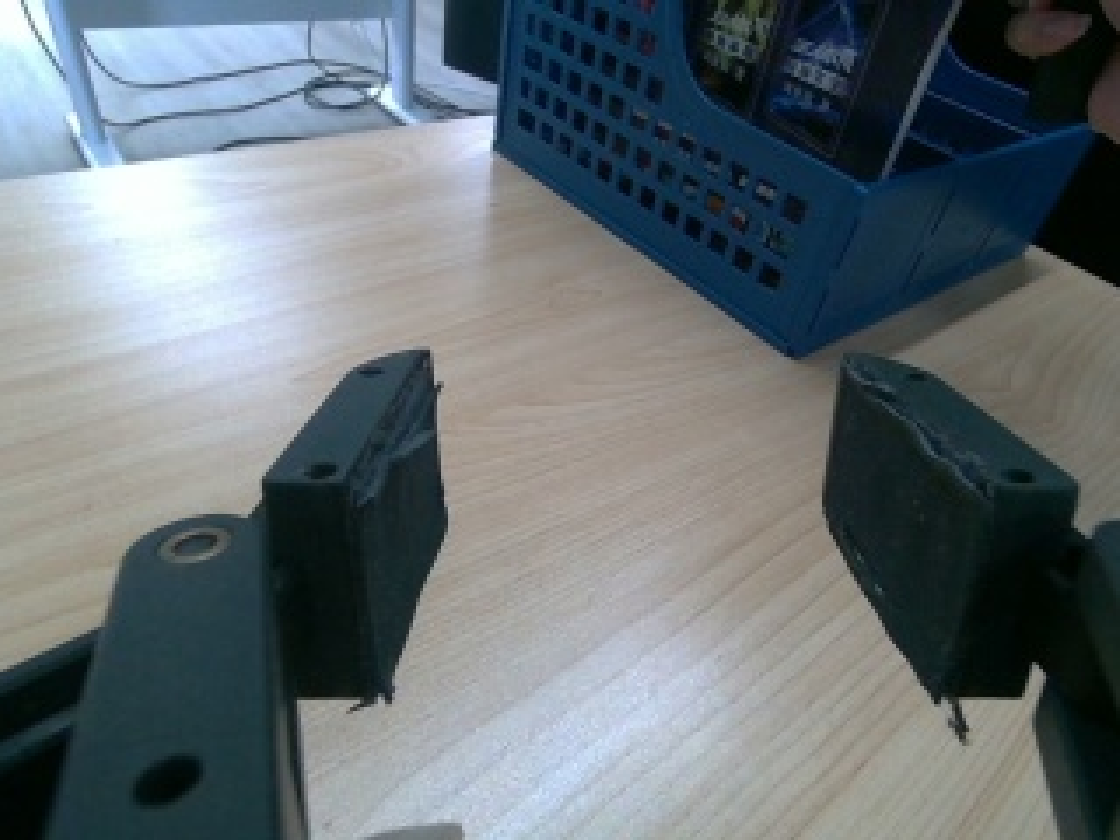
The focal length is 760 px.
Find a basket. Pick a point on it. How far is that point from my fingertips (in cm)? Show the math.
Where the fingertips would meet: pixel (621, 387), depth: about 10.8 cm
Basket: pixel (670, 159), depth: about 38.6 cm
Ahead = object depth - fingertip depth = 38.6 - 10.8 = 27.8 cm
Right of the fingertips: about 3.7 cm
Down from the fingertips: about -12.8 cm
Total distance = sqrt(ahead^2 + right^2 + down^2) = sqrt(27.8^2 + 3.7^2 + (-12.8)^2) = 30.8 cm
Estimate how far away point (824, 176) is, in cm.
32.3
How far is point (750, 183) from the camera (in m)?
0.352
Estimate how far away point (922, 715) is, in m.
0.232
